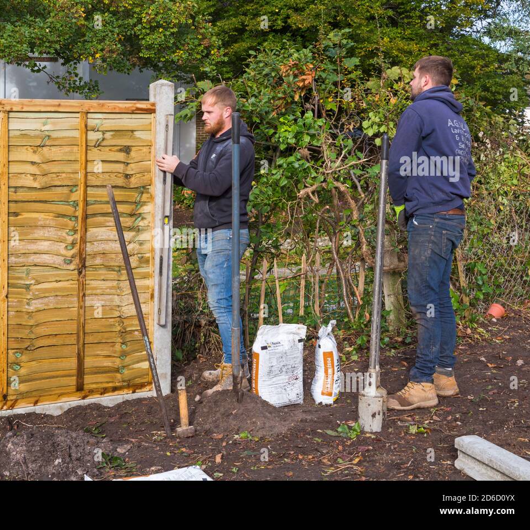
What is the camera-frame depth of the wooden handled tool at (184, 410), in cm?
435.2
